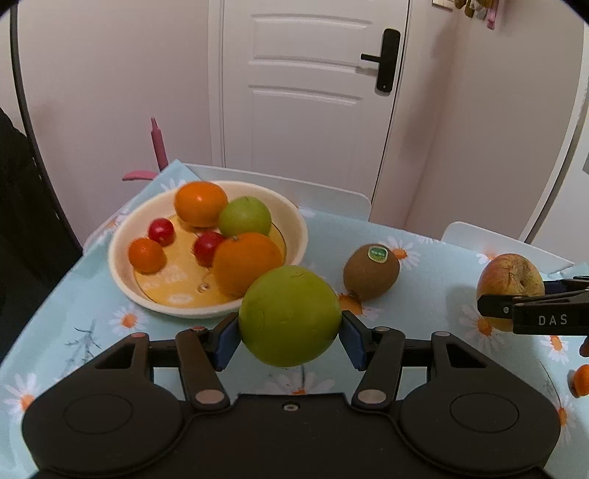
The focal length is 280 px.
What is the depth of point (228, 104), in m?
1.105
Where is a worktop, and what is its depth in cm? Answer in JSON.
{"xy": [434, 313], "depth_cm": 24.1}
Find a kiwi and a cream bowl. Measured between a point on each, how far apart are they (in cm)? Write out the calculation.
Kiwi: at (371, 272), depth ≈ 23.4 cm
Cream bowl: at (122, 280), depth ≈ 20.1 cm
Difference across the image ≈ 21.4 cm
Depth difference = 23.4 − 20.1 = 3.3 cm
Distance = √(difference across the image² + depth difference²) = √(21.4² + 3.3²) = 21.7 cm
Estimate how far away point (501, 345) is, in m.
0.210
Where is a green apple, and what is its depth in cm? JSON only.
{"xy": [289, 315], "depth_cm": 12.1}
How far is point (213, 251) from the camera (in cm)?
24.6
